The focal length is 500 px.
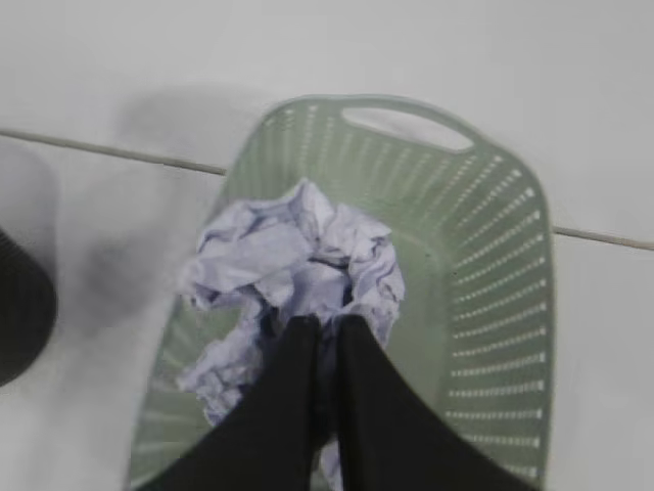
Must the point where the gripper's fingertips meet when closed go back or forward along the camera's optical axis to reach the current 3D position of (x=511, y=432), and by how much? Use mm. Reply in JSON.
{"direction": "forward", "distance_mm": 98}

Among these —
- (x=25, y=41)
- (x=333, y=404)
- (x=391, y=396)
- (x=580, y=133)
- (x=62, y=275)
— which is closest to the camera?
(x=391, y=396)

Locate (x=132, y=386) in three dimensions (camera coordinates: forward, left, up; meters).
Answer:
(0.261, 0.101, -0.082)

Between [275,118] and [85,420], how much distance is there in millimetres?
177

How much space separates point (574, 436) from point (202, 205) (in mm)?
250

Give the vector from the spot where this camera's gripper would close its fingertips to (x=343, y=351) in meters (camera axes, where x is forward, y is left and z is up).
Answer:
(-0.023, -0.004, 0.001)

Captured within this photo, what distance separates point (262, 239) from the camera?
0.119 m

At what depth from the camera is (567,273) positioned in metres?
0.318

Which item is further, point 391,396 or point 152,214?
point 152,214

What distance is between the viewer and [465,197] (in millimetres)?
275

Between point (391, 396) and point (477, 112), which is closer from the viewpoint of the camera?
point (391, 396)

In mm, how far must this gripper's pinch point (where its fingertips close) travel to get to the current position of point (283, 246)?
23

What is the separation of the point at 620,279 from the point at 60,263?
33.6 centimetres

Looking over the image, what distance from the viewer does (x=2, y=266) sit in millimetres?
215

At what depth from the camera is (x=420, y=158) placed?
0.865 ft

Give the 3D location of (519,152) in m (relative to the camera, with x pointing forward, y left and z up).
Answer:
(0.345, -0.131, 0.050)

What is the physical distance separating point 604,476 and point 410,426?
10.52 inches

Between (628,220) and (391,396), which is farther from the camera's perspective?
(628,220)

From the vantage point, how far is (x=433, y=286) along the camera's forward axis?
297 millimetres

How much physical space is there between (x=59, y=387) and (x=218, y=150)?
156 mm

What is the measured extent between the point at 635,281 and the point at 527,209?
12.9cm

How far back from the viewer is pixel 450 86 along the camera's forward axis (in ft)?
1.173

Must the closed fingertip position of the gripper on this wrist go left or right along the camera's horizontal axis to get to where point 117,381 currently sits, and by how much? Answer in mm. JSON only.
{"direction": "left", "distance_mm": 108}

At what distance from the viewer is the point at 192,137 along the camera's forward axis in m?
0.315

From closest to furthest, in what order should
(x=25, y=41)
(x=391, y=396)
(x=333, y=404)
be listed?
(x=391, y=396) → (x=333, y=404) → (x=25, y=41)

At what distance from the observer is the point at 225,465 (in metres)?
0.064

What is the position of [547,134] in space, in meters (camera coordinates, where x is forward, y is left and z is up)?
(0.354, -0.153, 0.064)
